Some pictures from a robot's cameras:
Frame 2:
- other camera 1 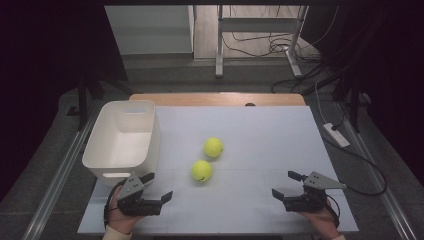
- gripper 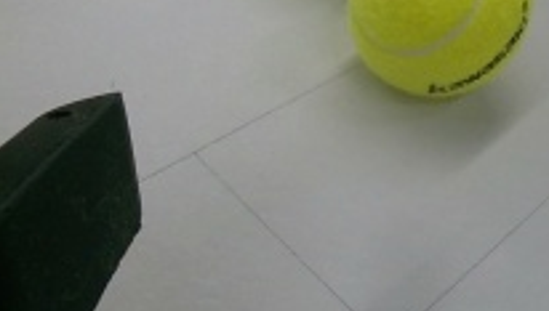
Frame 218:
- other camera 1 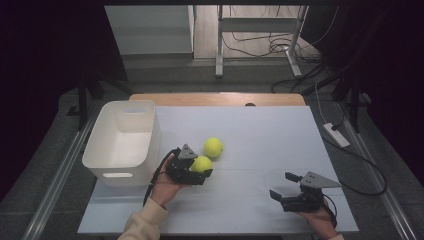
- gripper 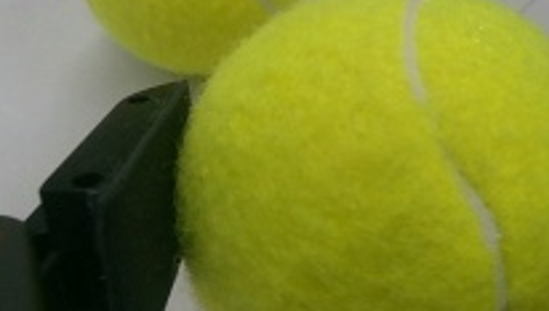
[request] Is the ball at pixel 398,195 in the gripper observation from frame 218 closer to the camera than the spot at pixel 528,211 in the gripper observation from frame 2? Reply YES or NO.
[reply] YES.
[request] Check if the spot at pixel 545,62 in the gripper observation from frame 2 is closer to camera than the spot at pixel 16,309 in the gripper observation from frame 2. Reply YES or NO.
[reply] NO.
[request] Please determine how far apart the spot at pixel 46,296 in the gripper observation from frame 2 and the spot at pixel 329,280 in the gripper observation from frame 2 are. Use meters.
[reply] 0.100 m.
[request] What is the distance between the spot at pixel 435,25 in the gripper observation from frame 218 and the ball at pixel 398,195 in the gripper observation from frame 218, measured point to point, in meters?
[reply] 0.025 m.
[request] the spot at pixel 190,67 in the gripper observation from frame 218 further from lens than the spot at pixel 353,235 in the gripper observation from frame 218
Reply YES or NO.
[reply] YES.
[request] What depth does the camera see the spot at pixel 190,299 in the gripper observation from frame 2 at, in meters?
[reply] 0.160 m.
